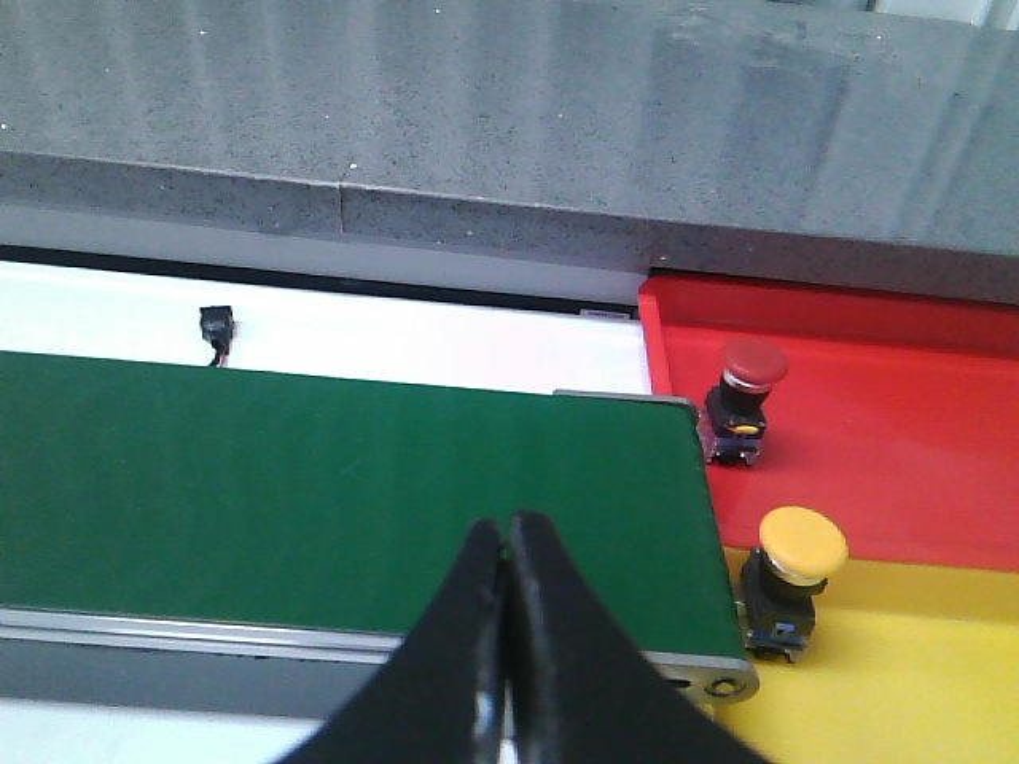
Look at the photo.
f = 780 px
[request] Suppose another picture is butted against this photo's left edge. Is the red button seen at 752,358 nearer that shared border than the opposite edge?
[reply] No.
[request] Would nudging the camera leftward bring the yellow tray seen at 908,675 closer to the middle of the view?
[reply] No.
